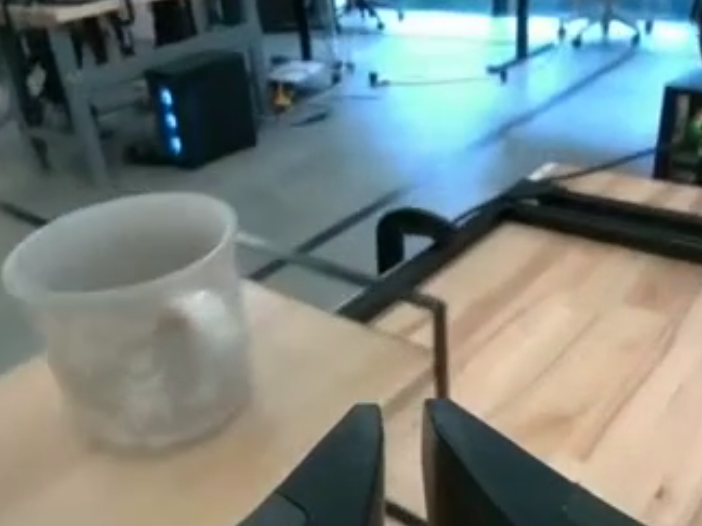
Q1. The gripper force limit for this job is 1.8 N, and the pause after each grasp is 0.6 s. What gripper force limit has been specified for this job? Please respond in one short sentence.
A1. The specified gripper force limit is 1.8 N.

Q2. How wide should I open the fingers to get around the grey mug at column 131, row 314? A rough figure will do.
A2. 9 cm

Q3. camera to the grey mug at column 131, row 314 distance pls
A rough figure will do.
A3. 29 cm

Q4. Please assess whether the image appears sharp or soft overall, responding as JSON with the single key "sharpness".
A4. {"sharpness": "soft"}

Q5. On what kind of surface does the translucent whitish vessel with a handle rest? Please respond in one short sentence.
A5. It rests on a light wooden surface.

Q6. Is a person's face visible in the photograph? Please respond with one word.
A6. No

